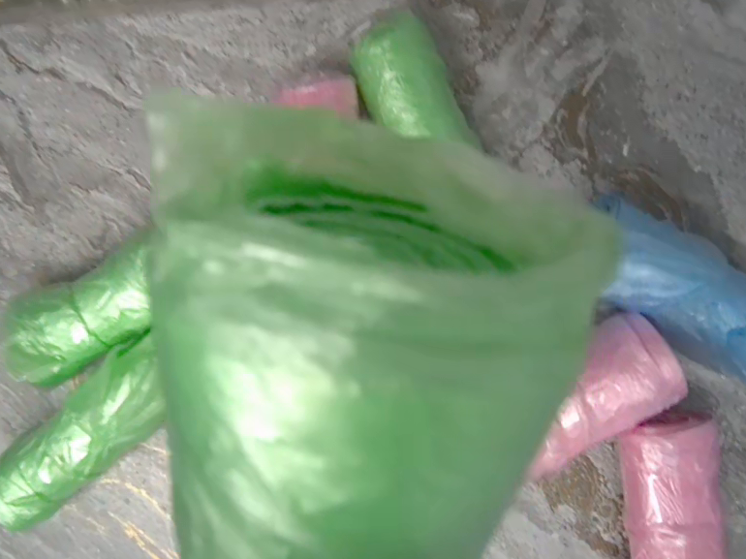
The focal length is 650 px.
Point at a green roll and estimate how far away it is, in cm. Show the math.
Pixel: (107, 419)
Endpoints: (58, 413), (108, 467)
Size in the image = √((108 - 58)² + (467 - 413)²) = 74 px
Real size ≈ 3.2 cm
Distance = focal length × real size / size in the image = 650 × 3.2 / 74 = 28.1 cm
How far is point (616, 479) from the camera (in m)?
0.292
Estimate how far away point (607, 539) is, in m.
0.293
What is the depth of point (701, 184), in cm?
28.5
